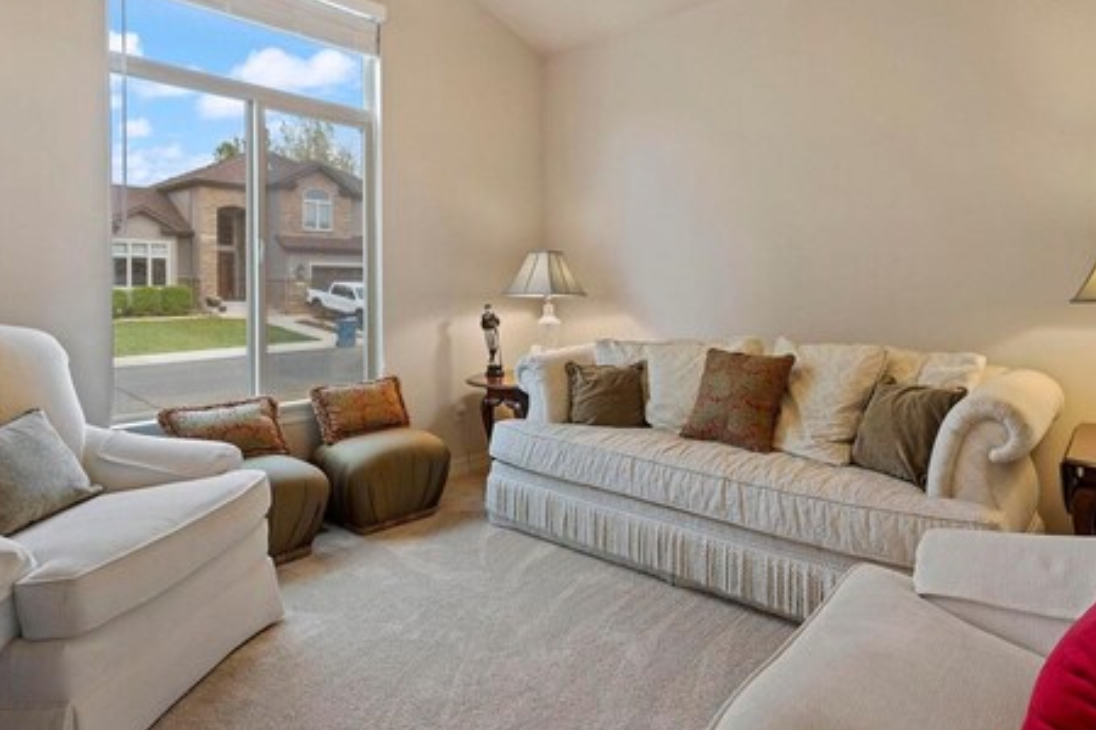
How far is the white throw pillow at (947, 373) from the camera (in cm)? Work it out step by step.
Edge pixels: (919, 367), (985, 371)
True size ≈ 25.3 cm
Apparent size = √((985 - 919)² + (371 - 367)²) = 66 px
Focal length ≈ 650 px
Depth = focal length · true size / apparent size = 650 · 25.3 / 66 = 249.2 cm
